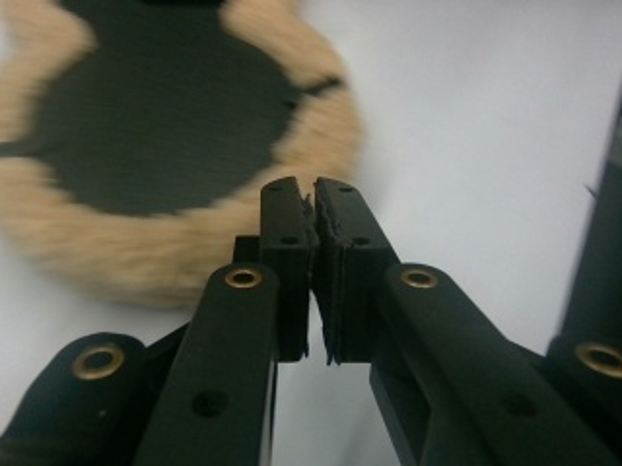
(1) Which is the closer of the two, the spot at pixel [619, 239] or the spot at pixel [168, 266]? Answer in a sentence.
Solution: Of the spot at pixel [619, 239] and the spot at pixel [168, 266], the one in front from the camera's view is the spot at pixel [168, 266].
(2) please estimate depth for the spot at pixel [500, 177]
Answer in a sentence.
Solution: In this image, the depth of the spot at pixel [500, 177] is roughly 0.17 meters.
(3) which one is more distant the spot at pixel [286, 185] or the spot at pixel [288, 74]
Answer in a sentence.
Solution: Of the spot at pixel [286, 185] and the spot at pixel [288, 74], the more remote from the camera is the spot at pixel [288, 74].
